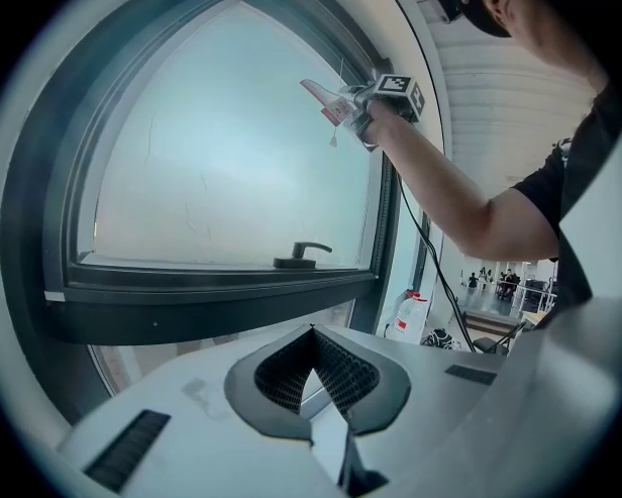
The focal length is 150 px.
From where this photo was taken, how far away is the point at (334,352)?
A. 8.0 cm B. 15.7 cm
A. 8.0 cm
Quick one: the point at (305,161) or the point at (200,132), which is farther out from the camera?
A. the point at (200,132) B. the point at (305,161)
B. the point at (305,161)
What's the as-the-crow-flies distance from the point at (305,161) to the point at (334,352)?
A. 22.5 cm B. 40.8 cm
B. 40.8 cm
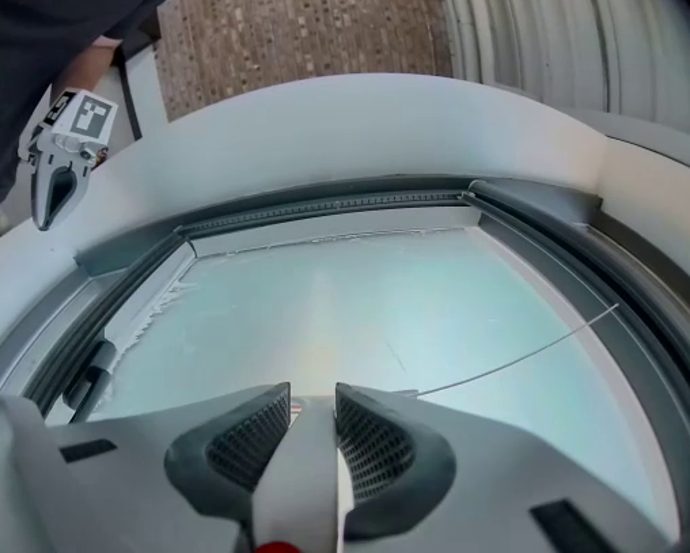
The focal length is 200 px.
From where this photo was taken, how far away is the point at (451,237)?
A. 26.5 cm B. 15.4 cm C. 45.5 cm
C. 45.5 cm
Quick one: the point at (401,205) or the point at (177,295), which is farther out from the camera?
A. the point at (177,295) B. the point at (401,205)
B. the point at (401,205)
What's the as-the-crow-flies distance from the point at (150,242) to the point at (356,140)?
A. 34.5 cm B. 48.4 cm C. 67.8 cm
C. 67.8 cm
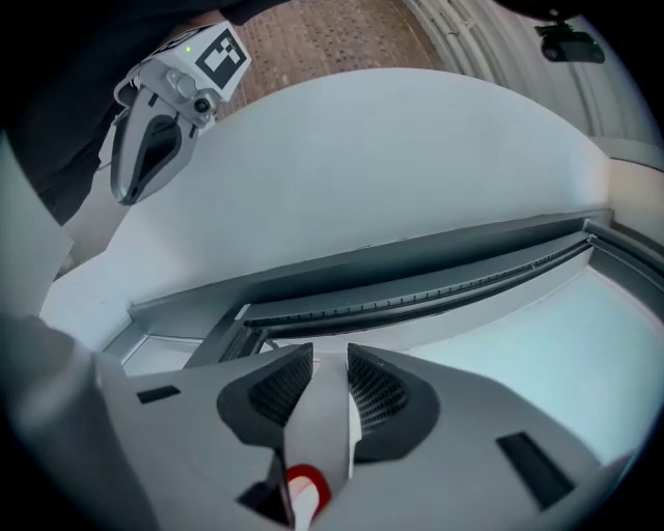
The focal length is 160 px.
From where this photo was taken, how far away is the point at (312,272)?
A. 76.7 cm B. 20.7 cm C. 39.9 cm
B. 20.7 cm
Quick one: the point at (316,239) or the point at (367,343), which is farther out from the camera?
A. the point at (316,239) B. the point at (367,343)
A. the point at (316,239)
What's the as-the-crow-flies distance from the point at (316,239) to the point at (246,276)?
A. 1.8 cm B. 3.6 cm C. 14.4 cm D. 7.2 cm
C. 14.4 cm
